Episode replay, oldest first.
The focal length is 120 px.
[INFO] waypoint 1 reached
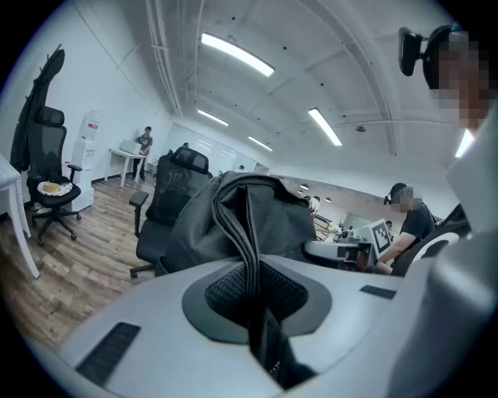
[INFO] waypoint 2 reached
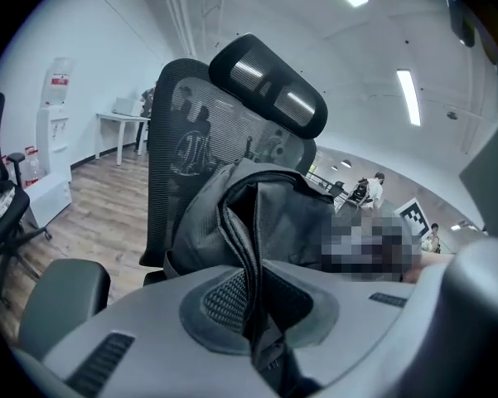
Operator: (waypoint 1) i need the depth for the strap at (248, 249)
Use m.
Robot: 0.09 m.
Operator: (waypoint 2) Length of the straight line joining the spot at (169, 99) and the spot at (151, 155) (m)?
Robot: 0.12 m.
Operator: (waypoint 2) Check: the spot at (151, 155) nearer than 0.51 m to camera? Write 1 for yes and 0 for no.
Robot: 1
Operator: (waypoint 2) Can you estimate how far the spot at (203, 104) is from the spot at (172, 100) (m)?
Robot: 0.07 m.
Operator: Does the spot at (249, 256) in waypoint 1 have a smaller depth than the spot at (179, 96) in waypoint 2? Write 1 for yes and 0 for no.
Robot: 1
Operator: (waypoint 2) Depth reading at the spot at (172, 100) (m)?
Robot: 0.19 m.
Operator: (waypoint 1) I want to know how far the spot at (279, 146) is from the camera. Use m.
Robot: 5.66 m.
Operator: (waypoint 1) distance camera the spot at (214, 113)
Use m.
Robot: 4.13 m.
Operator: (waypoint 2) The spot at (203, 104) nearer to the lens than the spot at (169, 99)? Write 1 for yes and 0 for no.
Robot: 0
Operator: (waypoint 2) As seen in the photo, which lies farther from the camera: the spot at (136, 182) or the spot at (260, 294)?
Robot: The spot at (136, 182).
